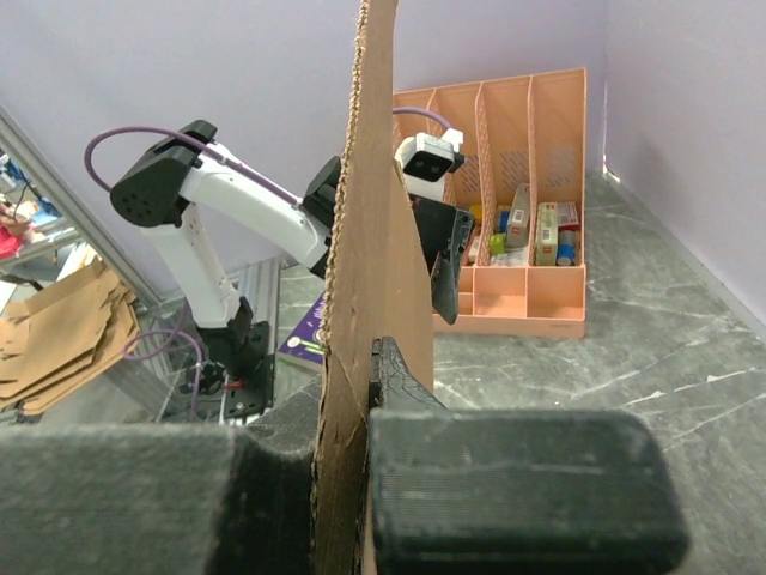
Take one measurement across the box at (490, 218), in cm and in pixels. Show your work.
Physical span ≈ 41.5 cm
Endpoints: (490, 80), (490, 332)
Span in pixels = 332 - 80 = 252 px
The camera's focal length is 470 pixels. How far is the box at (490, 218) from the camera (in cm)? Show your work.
Distance from the camera = focal length * physical span / span in pixels = 470 * 41.5 / 252 = 77.4 cm
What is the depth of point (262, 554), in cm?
3.7
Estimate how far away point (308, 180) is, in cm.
94.0
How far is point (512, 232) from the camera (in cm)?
82.9
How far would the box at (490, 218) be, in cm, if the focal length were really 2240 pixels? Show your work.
Distance from the camera = focal length * physical span / span in pixels = 2240 * 41.5 / 252 = 368.9 cm
